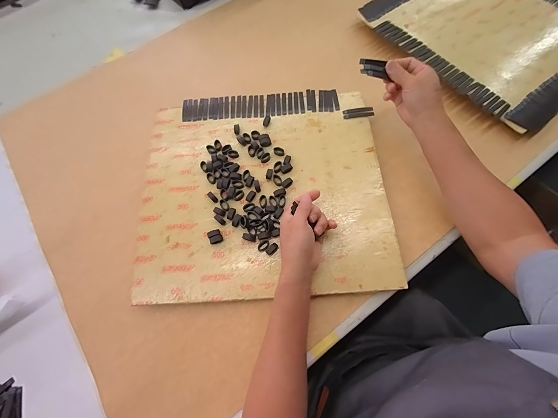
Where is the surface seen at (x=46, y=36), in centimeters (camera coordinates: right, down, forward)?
(-61.1, -45.2, 65.7)

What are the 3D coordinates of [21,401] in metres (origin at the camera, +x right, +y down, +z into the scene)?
(-0.383, 0.286, 0.371)

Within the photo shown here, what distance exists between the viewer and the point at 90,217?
45.2 cm

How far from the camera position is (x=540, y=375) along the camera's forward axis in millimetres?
208

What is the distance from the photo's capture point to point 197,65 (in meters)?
0.600

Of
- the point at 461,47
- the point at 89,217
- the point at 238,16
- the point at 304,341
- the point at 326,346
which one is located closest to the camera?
the point at 304,341

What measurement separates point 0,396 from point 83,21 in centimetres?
83.9

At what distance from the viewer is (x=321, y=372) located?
49.8 centimetres

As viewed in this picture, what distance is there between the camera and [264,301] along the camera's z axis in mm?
392

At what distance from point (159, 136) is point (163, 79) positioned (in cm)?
17.1

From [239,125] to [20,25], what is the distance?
0.715 metres

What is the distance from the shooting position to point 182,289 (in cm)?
40.6

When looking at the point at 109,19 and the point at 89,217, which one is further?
the point at 109,19

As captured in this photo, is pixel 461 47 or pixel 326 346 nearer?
pixel 326 346

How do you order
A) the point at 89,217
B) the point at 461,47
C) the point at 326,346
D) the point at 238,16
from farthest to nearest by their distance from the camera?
1. the point at 238,16
2. the point at 461,47
3. the point at 89,217
4. the point at 326,346

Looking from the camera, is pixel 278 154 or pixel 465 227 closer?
pixel 465 227

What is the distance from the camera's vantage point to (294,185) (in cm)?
45.8

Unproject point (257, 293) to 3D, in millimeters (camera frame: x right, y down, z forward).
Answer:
(-34, 134, 395)

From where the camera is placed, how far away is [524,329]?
254mm

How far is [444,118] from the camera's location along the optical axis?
38.5 cm

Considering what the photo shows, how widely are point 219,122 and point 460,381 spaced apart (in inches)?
20.92

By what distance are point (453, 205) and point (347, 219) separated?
0.535 feet

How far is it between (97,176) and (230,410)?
1.561 ft
